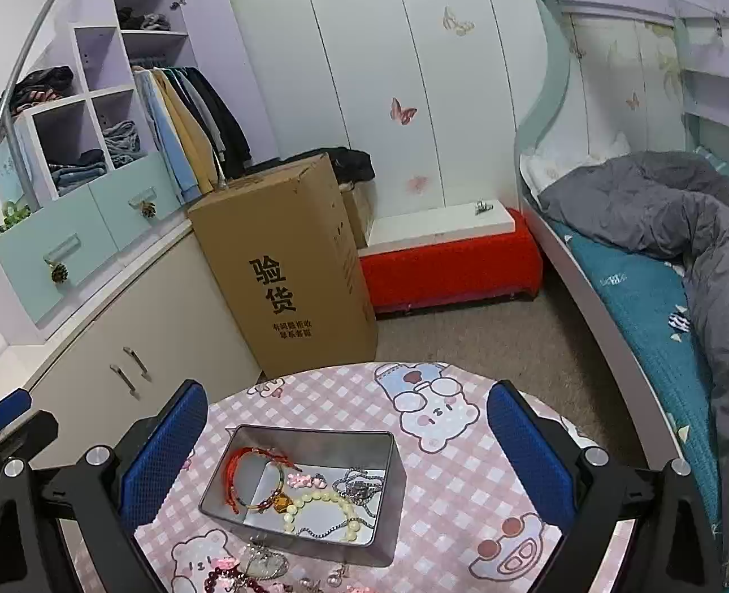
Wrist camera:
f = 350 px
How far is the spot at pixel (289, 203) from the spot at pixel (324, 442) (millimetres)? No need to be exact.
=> Straight line: 802 mm.
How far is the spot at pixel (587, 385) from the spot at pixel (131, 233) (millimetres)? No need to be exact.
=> Straight line: 1591 mm.
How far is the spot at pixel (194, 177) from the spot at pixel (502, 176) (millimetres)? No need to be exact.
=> Straight line: 1338 mm.
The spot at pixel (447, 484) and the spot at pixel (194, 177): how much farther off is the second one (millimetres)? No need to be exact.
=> Around 842 mm deeper.
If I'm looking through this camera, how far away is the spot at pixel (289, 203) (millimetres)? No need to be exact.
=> Depth: 952 mm.
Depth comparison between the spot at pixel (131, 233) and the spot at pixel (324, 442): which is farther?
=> Probably the spot at pixel (131, 233).
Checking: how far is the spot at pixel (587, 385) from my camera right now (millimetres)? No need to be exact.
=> 1015 mm from the camera.
